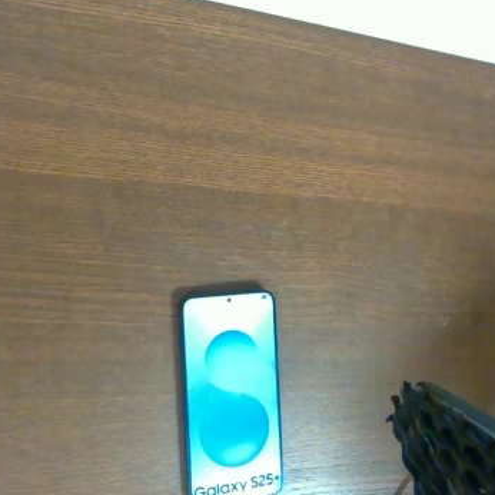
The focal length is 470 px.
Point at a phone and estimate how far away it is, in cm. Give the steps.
Location: (228, 321)
Endpoints: (185, 396), (278, 391)
Size in pixels = √((278 - 185)² + (396 - 391)²) = 93 px
True size ≈ 7.3 cm
Distance from the camera = focal length · true size / size in pixels = 470 · 7.3 / 93 = 36.9 cm
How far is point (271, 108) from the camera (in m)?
0.38
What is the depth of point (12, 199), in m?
0.32
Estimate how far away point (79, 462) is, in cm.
32.3
